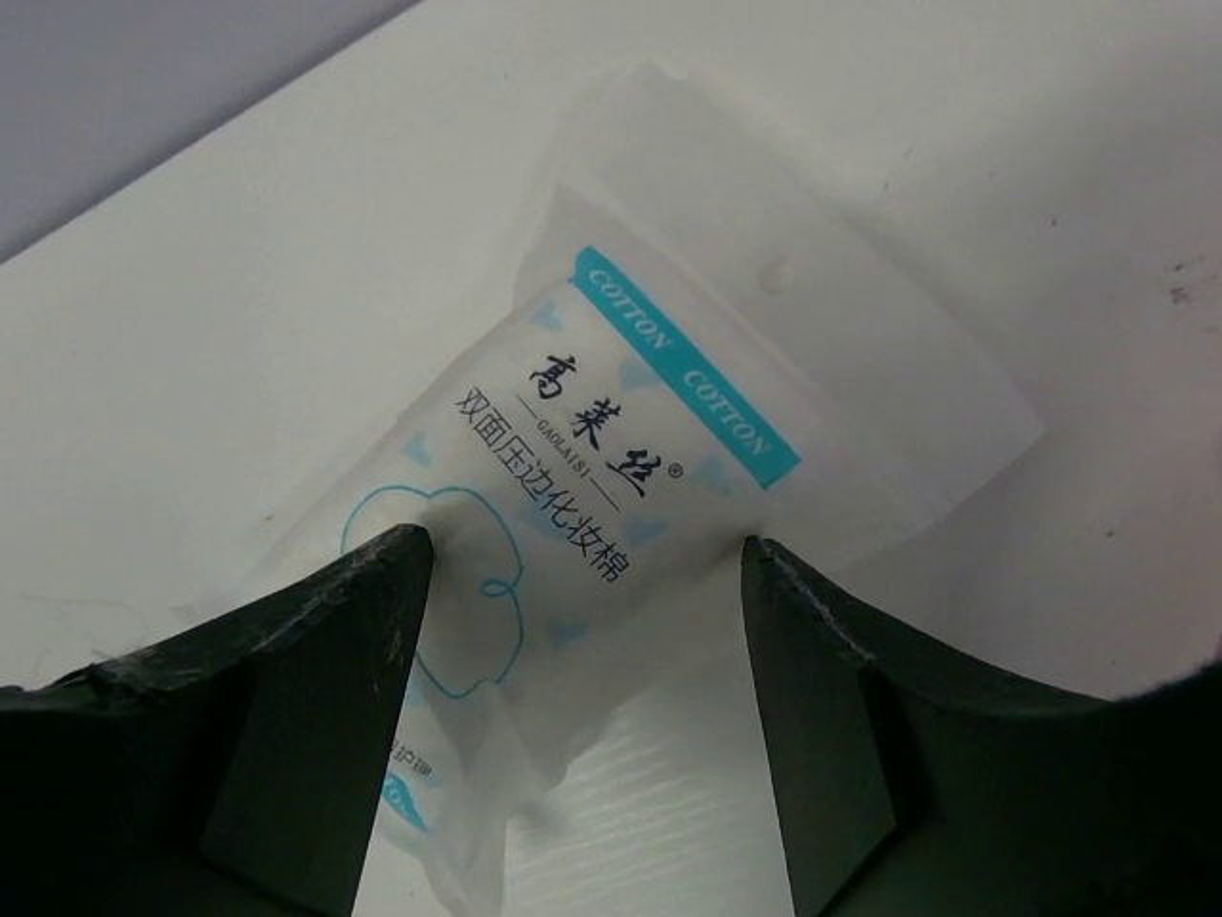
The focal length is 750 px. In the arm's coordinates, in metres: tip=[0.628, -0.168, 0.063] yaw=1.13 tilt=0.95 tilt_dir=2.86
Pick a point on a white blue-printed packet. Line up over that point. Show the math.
White blue-printed packet: pixel (722, 421)
Spot straight below the gripper: (619, 541)
Gap right in the image ~ 0.028 m
Gap up in the image ~ 0.025 m
Image right, in the arm's axes = (cos(yaw), sin(yaw)) = (cos(1.13), sin(1.13)) = (0.427, 0.904)
Image up, in the arm's axes = (-sin(yaw), cos(yaw)) = (-0.904, 0.427)
Move = gap right * image right + gap up * image up = 0.028 * (0.427, 0.904) + 0.025 * (-0.904, 0.427) = (-0.011, 0.036) m
Target = tip + move = (0.628, -0.168) + (-0.011, 0.036) = (0.617, -0.132) m
Length of the move = sqrt((-0.011)**2 + 0.036**2) = 0.038 m
Lined up already (within 0.02 m)? 0.038 >= 0.02, so no
